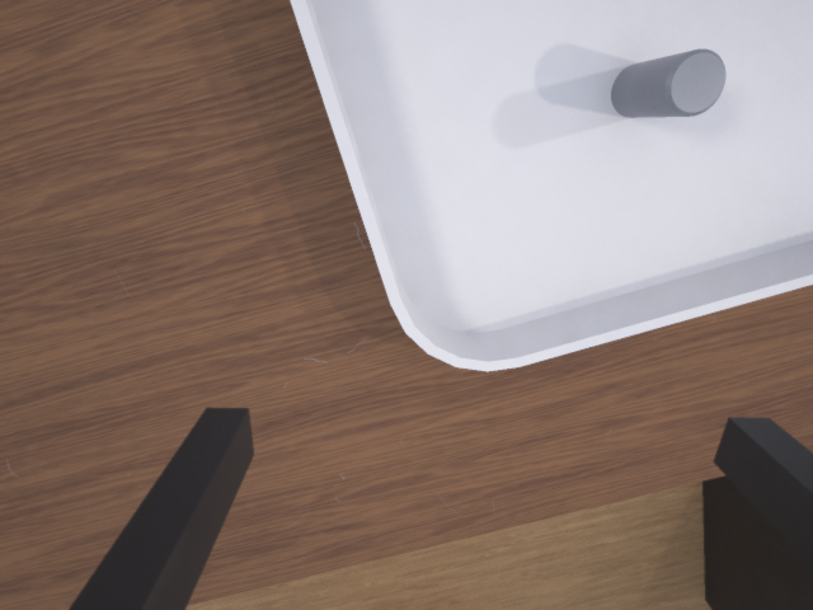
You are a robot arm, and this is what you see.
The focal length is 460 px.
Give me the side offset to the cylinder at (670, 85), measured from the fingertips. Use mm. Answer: 82 right
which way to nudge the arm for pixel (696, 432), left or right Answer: right
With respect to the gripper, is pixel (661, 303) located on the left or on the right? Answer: right
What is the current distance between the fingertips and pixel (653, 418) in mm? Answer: 244
